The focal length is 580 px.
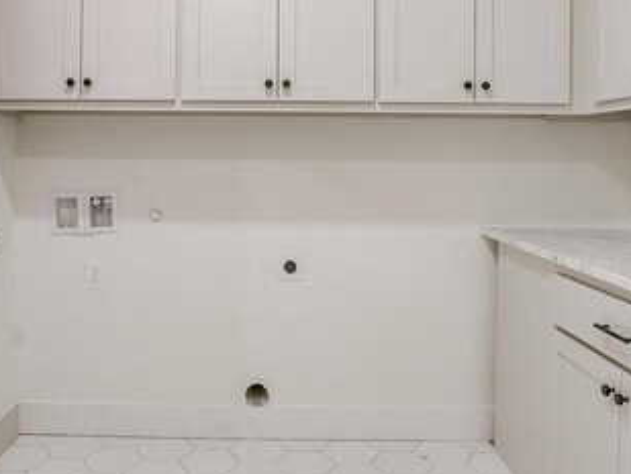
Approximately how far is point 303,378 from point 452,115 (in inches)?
50.7

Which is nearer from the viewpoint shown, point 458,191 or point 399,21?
point 399,21

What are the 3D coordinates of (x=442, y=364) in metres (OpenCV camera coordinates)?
(0.54, 0.54, 2.64)

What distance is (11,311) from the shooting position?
97.5 inches

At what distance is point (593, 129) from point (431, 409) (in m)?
1.39

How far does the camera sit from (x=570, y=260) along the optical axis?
5.89 ft

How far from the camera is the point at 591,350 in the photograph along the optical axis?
5.71 feet

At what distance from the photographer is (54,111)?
2.20 metres

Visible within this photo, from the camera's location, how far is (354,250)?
2576 millimetres

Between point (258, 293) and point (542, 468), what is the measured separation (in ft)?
4.03

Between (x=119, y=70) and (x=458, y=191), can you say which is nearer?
(x=119, y=70)

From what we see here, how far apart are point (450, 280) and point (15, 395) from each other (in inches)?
76.4

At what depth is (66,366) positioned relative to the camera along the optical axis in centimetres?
255

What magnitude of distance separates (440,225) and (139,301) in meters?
1.35

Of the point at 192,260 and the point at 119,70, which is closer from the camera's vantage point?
the point at 119,70

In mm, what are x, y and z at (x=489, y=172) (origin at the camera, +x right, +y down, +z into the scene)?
(744, -289, 2553)

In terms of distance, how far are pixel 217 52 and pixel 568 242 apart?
1.46m

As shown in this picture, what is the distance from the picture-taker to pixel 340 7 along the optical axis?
6.96 feet

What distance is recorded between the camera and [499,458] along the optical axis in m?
2.50

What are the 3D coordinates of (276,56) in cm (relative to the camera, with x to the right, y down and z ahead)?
(-15, -68, 213)

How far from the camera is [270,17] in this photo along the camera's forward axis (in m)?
2.10
